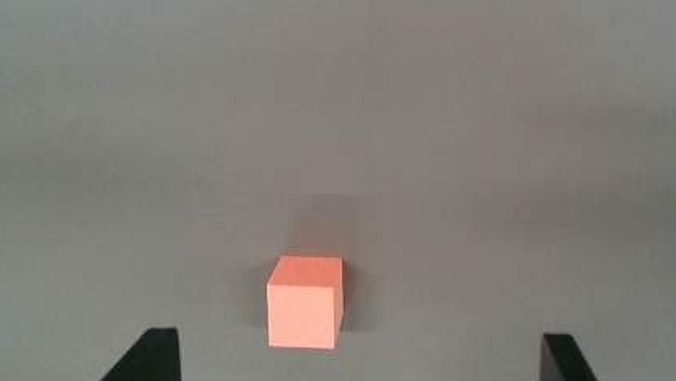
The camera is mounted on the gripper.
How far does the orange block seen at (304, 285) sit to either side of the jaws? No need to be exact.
0.08 m to the left
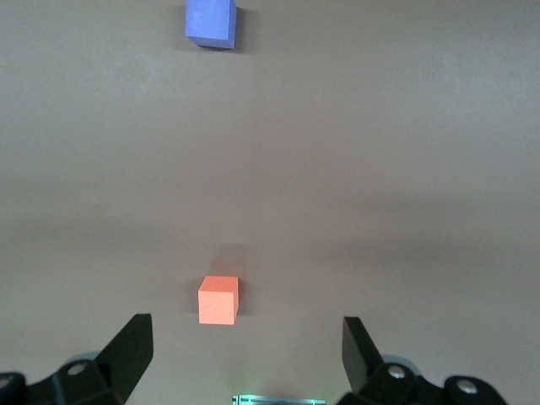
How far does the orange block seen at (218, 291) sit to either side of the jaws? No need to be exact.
0.08 m to the left
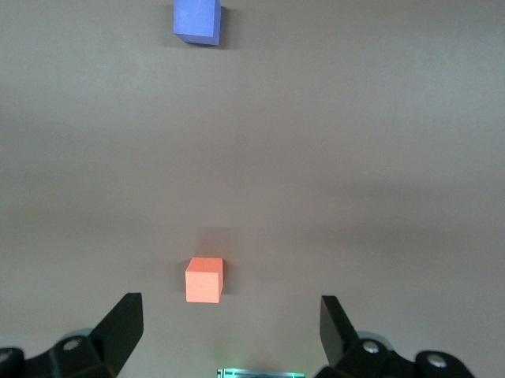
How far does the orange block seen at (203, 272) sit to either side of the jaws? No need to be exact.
0.08 m to the left
